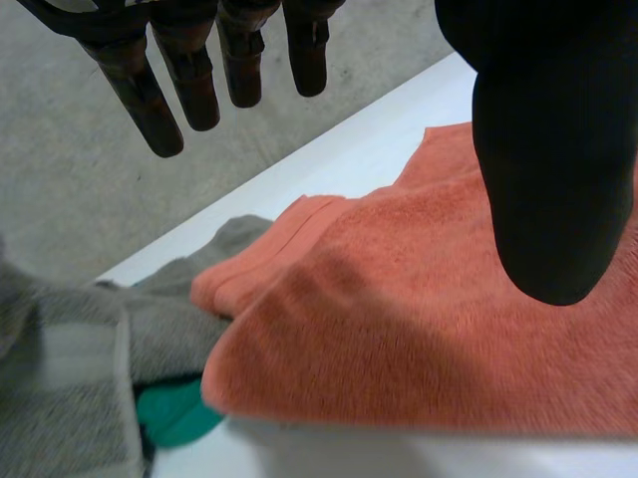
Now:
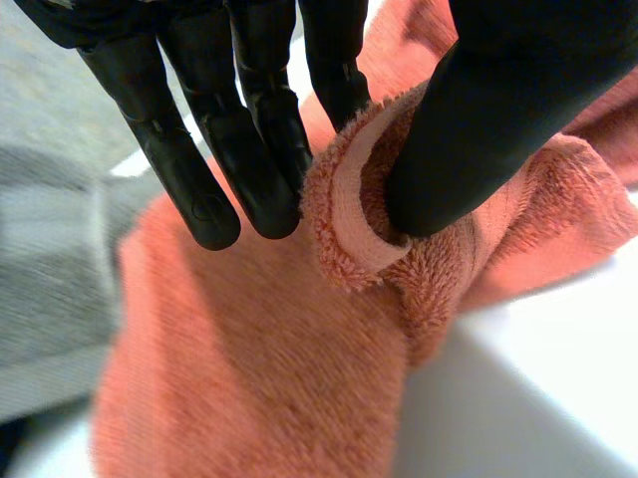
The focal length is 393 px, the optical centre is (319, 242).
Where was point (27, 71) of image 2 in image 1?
[63, 174]
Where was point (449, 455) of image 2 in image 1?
out of view
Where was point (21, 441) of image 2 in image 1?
out of view
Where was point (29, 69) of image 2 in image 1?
[65, 172]
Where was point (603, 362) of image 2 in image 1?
out of view
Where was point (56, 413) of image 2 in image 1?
out of view
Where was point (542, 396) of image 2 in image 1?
out of view
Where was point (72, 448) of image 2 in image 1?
out of view
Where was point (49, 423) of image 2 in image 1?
out of view
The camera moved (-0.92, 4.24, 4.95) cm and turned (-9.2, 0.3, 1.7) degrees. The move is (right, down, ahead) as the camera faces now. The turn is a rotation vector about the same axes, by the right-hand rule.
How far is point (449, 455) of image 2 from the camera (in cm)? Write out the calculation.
Match in image 1: out of view, so can't triangulate
Depth by eye ≈ 11.3 cm
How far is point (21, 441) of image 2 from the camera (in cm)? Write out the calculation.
Match in image 1: out of view, so can't triangulate
Depth by eye ≈ 19.0 cm
